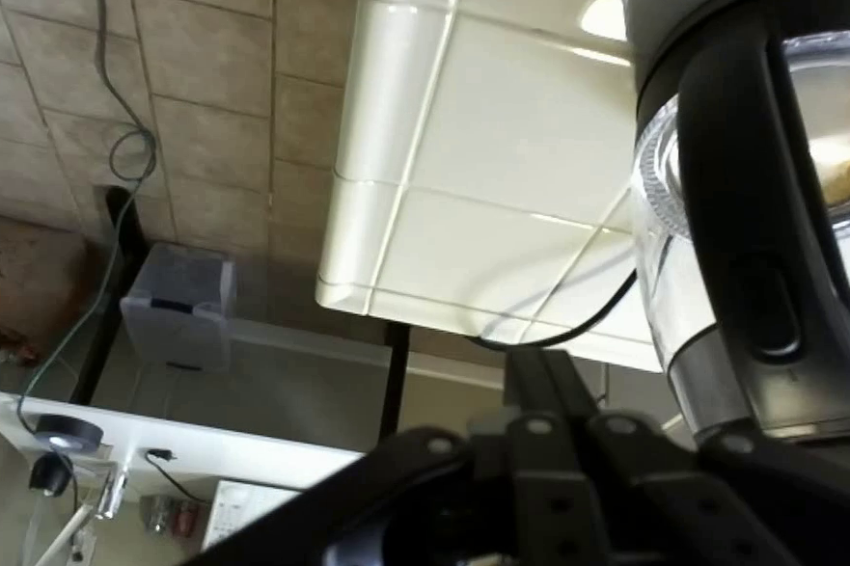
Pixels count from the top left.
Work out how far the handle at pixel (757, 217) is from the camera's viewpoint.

About 23.4 centimeters.

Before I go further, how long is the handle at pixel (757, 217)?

About 15.0 centimeters.

